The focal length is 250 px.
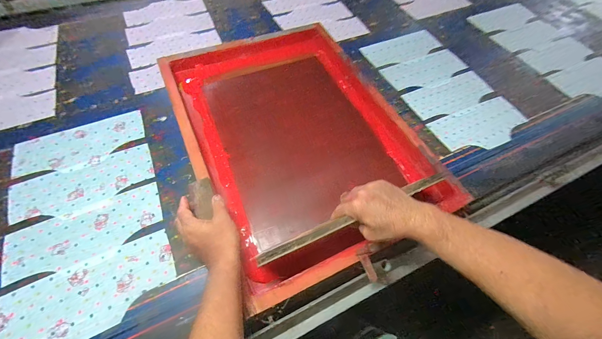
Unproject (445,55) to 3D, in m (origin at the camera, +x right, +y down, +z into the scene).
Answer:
(0.494, -0.389, 0.863)

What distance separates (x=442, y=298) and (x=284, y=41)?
0.92m

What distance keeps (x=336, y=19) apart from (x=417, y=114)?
1.710 feet

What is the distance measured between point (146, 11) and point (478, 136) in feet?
3.96

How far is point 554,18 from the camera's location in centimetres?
103.1

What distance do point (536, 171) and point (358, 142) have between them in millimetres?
462

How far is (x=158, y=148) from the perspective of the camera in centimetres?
63.2

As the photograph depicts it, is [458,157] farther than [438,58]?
No

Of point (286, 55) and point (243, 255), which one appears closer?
point (243, 255)

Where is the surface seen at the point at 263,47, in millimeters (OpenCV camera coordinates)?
(-123, -398, 830)

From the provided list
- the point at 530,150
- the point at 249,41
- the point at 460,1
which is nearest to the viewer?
the point at 530,150

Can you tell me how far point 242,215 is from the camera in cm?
55.2

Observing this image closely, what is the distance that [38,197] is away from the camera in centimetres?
56.1

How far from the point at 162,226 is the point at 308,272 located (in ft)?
1.05

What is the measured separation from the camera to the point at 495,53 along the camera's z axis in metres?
0.90

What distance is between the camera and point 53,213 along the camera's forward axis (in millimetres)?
546

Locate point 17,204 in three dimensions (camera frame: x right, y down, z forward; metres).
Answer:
(-0.616, 0.076, 0.551)

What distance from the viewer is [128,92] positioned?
735mm

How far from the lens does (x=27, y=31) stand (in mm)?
868

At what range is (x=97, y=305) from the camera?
0.46 metres

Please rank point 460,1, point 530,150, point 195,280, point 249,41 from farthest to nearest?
point 460,1 → point 249,41 → point 530,150 → point 195,280

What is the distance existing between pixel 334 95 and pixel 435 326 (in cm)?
71.7

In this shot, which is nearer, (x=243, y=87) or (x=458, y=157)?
(x=458, y=157)
